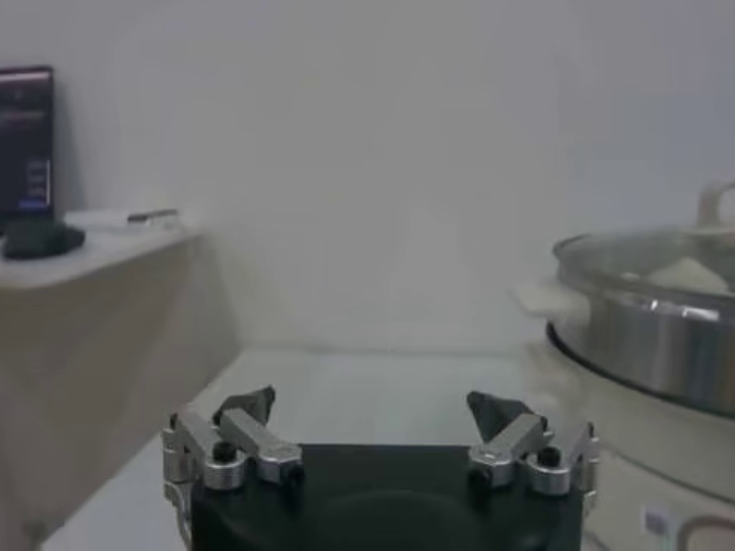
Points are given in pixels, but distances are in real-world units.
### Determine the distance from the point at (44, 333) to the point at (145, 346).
20.9 cm.

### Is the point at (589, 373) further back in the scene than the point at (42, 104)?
No.

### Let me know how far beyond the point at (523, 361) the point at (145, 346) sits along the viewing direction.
42.9 cm.

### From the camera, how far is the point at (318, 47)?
70.7 cm.

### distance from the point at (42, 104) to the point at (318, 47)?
45.9 cm.

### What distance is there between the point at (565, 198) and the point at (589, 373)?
39.8 cm.

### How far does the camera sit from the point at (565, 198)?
69.9 cm.

